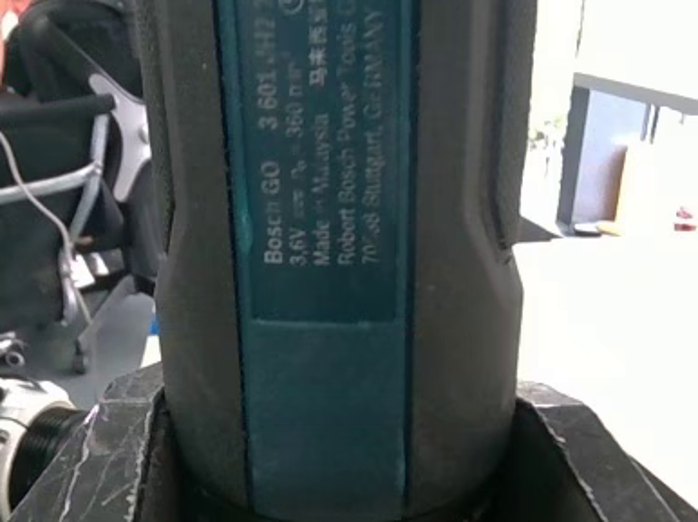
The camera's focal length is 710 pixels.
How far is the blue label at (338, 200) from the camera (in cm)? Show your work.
Real size ≈ 1.5 cm
Edges: (234, 200), (411, 200)
Size in pixels = 411 − 234 = 177 px
Distance from the camera = focal length × real size / size in pixels = 710 × 1.5 / 177 = 6.0 cm
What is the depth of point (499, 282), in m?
0.064
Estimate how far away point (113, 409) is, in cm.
7.8
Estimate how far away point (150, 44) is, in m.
0.063
